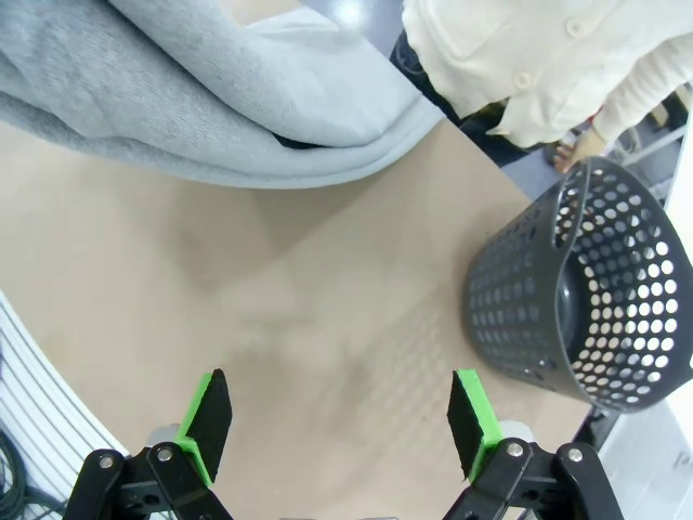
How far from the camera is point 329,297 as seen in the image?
448 mm

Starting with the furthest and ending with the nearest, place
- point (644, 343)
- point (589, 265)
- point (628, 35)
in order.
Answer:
point (589, 265)
point (644, 343)
point (628, 35)

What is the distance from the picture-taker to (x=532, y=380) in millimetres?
380

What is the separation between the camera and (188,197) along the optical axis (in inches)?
17.04

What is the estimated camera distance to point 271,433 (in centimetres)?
40.9

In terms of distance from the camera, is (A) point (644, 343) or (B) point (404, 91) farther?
(B) point (404, 91)

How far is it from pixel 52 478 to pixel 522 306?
703 millimetres

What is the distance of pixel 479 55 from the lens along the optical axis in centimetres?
44.2

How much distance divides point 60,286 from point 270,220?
0.896 ft

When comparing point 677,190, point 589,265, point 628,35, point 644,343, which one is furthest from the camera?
point 677,190

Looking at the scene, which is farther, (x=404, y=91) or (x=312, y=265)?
(x=404, y=91)

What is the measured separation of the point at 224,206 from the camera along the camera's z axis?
0.44m

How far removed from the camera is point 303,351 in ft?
1.42

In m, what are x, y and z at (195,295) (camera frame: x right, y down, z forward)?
(-0.168, 0.026, 0.417)

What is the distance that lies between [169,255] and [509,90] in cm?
47.5

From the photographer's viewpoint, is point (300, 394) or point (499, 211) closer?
point (300, 394)

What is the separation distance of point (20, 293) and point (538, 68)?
703mm

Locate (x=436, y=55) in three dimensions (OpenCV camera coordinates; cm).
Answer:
(13.1, -31.2, 49.9)

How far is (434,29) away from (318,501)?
2.073 ft

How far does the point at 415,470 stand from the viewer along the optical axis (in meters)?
0.43

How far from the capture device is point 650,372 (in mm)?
357

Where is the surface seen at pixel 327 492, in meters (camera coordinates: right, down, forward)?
(-0.022, 0.257, 0.410)

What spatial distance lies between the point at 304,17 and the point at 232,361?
0.49 metres
